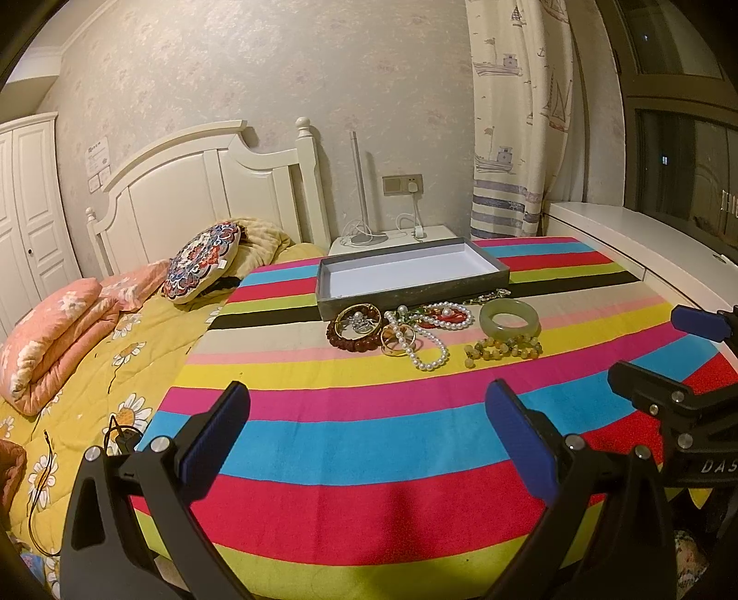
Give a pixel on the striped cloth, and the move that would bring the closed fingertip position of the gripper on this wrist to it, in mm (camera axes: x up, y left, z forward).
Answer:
[369,443], offset (-84, -2, 90)

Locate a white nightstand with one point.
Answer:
(391, 240)

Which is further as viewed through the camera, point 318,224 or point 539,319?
point 318,224

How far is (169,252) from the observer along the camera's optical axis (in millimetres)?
1241

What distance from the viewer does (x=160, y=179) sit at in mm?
1041

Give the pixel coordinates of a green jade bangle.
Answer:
(508, 319)

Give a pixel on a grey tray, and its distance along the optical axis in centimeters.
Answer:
(414,296), 38.9 centimeters

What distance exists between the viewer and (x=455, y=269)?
1.575ft

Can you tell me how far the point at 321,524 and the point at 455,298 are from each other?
0.331 m

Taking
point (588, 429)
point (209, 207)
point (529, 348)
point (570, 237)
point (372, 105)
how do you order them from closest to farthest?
point (588, 429)
point (529, 348)
point (570, 237)
point (372, 105)
point (209, 207)

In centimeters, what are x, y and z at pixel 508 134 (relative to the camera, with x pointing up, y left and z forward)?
(57.2, -47.7, 75.4)

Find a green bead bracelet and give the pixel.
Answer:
(502, 350)

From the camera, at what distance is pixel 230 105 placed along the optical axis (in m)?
0.952

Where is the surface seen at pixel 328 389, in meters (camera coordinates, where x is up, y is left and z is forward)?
(-0.089, 0.041, 0.282)

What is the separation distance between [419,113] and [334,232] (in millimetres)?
670

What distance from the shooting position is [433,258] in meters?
0.533

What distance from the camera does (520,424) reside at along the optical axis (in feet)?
0.255

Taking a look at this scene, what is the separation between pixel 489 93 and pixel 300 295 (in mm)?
925

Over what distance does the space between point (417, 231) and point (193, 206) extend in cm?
105.8

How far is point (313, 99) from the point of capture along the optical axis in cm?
96.8

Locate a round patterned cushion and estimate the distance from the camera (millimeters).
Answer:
(205, 261), 833 millimeters

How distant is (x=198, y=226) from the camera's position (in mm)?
1187

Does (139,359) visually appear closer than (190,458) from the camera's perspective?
No
